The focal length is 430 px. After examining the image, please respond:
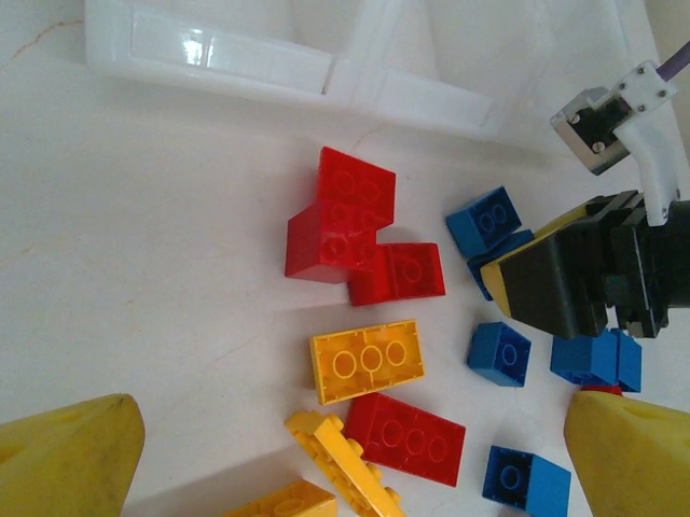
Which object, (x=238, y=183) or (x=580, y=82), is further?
(x=580, y=82)

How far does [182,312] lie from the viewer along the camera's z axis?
19.1 cm

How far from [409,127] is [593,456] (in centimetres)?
24.6

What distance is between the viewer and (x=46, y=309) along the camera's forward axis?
0.164m

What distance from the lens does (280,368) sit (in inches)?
8.24

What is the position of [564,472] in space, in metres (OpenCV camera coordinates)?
(0.134, 0.131, 0.257)

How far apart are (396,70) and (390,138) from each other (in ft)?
0.186

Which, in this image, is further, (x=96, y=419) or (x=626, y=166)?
(x=626, y=166)

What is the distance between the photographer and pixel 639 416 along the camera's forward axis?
0.077m

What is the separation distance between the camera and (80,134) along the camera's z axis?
183mm

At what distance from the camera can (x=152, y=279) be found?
18.7cm

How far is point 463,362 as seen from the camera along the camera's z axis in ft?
0.899

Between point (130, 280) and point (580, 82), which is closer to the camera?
point (130, 280)

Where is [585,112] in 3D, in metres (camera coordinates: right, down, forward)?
(0.121, -0.073, 0.211)

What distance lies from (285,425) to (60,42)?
7.99 inches

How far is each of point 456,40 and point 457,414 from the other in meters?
0.260

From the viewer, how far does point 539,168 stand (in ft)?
1.209

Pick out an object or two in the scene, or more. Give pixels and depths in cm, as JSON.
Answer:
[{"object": "yellow lego", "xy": [367, 361], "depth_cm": 21.2}, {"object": "red lego", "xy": [404, 436], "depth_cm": 21.3}]
